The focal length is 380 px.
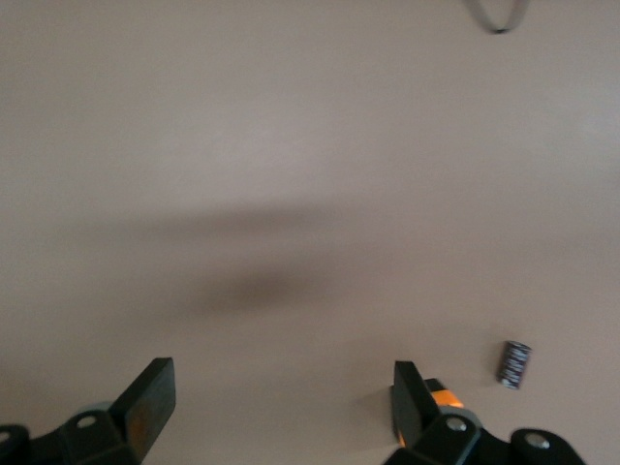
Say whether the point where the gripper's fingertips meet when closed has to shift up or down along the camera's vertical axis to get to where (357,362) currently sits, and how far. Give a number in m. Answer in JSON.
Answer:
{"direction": "down", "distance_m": 0.116}

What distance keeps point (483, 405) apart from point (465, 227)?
274mm

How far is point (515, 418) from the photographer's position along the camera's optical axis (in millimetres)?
568

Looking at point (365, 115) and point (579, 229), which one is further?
point (579, 229)

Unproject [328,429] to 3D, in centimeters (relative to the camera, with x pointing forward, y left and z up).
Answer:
(51.9, -2.3, -27.2)

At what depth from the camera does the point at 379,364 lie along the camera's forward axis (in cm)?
51.6

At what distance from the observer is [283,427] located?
19.97 inches

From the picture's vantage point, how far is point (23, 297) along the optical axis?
42.9 centimetres

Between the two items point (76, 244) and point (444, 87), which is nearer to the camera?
point (76, 244)

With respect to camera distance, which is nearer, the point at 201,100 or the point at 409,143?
the point at 201,100

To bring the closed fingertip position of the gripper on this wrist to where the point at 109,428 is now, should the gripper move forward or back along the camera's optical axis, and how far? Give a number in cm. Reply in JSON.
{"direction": "back", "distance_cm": 5.7}

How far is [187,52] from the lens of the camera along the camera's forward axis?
41.8 centimetres

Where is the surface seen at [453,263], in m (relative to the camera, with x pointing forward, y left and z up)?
(0.511, -0.193, -0.040)

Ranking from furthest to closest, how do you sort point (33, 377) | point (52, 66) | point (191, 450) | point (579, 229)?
point (579, 229) > point (191, 450) > point (33, 377) > point (52, 66)

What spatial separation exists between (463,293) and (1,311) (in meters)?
0.576

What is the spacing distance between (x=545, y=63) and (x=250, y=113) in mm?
392

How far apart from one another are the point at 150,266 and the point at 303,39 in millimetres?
324

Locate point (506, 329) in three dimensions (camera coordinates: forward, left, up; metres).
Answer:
(0.541, -0.281, -0.139)

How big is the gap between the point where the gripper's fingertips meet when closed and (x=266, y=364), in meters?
0.347

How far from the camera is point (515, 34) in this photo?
1.562 feet

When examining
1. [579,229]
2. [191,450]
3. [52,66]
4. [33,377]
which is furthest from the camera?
[579,229]

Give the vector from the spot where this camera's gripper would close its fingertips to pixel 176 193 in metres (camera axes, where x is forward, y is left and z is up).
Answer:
(0.276, 0.148, 0.108)

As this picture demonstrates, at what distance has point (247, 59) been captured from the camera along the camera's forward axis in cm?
43.0

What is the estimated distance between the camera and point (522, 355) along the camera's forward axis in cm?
52.2

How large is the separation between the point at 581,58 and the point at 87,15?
0.608 meters

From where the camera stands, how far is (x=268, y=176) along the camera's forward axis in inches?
17.86

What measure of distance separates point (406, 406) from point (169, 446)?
471 mm
